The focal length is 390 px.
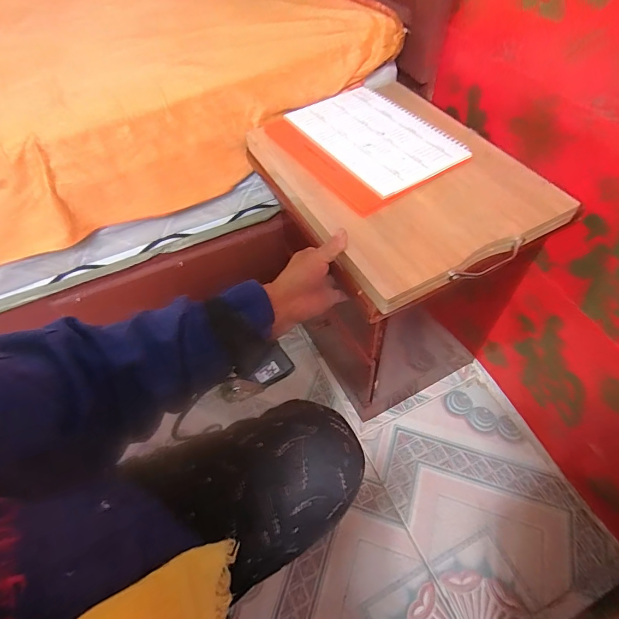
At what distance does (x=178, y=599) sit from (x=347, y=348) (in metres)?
0.715

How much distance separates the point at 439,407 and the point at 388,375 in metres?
0.135

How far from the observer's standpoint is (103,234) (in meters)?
0.681

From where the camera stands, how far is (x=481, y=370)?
939 mm

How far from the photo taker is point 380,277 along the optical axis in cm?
44.5

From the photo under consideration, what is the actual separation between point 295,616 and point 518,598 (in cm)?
39.8

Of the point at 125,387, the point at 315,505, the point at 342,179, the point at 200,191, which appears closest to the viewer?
the point at 125,387

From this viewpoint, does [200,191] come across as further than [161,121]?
Yes

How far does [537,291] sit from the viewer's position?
669 mm

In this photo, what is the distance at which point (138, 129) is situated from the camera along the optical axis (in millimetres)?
589

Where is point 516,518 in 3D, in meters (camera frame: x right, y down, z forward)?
(0.401, 0.406, 0.757)

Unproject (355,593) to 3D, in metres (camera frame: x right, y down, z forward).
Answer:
(0.082, 0.511, 0.703)

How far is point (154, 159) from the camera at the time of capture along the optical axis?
24.03 inches

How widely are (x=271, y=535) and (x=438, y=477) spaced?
21.32 inches

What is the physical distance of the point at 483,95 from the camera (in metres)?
0.635

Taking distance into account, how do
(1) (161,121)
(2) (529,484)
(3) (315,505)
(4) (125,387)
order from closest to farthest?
(4) (125,387) < (3) (315,505) < (1) (161,121) < (2) (529,484)

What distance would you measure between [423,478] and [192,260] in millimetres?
658

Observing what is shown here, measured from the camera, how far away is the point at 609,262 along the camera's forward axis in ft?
1.773

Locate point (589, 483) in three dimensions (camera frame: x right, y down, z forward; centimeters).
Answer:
(52.4, 32.5, 73.0)

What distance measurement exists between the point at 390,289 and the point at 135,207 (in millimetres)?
468

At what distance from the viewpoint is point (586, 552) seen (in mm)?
725

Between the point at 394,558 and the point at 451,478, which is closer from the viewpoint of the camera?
the point at 394,558

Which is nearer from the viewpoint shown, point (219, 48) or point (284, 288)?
point (284, 288)
